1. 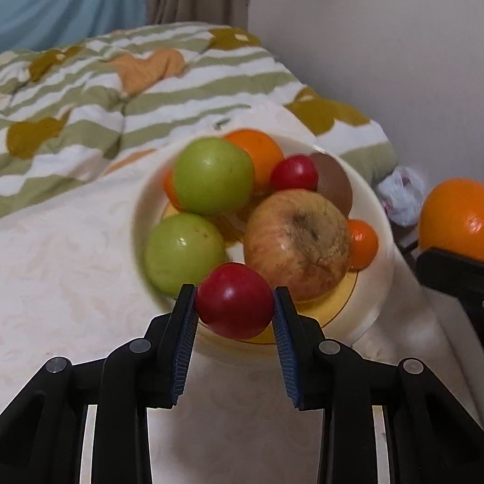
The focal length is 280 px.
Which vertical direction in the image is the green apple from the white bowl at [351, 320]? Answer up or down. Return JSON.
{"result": "up"}

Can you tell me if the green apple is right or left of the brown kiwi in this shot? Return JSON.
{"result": "left"}

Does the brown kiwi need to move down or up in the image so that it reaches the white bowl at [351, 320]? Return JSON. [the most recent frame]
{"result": "down"}

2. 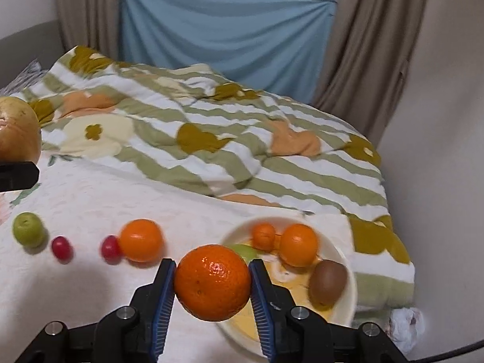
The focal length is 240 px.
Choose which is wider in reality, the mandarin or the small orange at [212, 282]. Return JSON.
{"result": "mandarin"}

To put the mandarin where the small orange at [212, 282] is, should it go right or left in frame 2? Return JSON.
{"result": "left"}

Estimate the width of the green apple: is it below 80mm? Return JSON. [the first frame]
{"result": true}

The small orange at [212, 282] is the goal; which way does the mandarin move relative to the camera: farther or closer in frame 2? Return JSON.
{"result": "closer"}

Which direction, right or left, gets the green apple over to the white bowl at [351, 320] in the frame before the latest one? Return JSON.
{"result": "right"}

